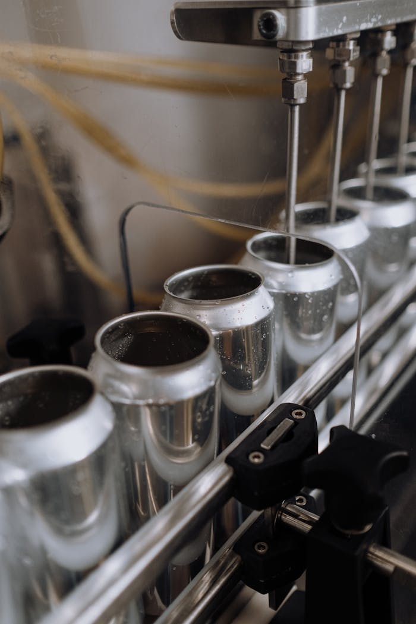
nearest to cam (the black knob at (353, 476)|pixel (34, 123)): The black knob at (353, 476).
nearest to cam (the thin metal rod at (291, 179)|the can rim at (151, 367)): The can rim.
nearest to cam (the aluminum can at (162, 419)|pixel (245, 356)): The aluminum can at (162, 419).
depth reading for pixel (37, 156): 24 inches.
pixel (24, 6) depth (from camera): 21 inches.
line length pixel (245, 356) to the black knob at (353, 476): 5 inches.
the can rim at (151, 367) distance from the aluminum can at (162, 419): 1 inch.
